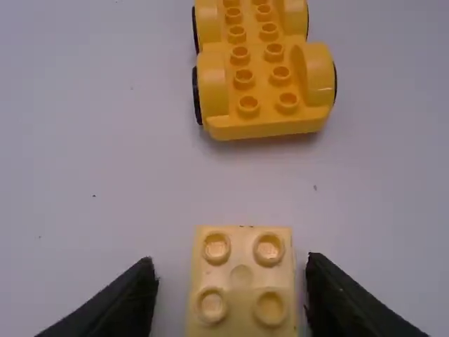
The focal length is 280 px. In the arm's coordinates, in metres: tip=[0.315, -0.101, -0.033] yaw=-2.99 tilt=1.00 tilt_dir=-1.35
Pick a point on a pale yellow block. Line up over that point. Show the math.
Pale yellow block: at (240, 302)
Going straight down, the gripper lands at: (231, 270)
Error right in the image ≈ 0.004 m
Error up in the image ≈ -0.011 m
Image right, in the arm's axes = (cos(yaw), sin(yaw)) = (cos(-2.99), sin(-2.99)) = (-0.989, -0.151)
Image up, in the arm's axes = (-sin(yaw), cos(yaw)) = (0.151, -0.989)
Move = error right × image right + error up × image up = 0.004 × (-0.989, -0.151) + (-0.011) × (0.151, -0.989) = (-0.006, 0.010) m
New position = tip + move = (0.315, -0.101) + (-0.006, 0.010) = (0.309, -0.091) m
Distance to move = √((-0.006)² + 0.010²) = 0.012 m
Lined up before moving (within 0.02 m)? 0.012 < 0.02, so yes
